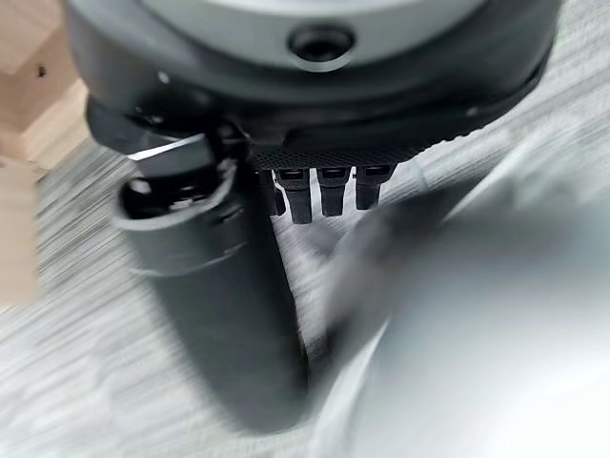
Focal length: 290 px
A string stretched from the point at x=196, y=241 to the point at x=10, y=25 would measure 47.3 in.
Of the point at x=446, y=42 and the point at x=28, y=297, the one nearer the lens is the point at x=446, y=42.
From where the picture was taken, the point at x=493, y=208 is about 7.0 in away.
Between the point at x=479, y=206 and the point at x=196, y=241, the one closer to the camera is the point at x=196, y=241.
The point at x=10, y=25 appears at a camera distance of 30.1 in.
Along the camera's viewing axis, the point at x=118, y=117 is 2.1 in out.
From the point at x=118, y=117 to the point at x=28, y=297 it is 41.7 in.
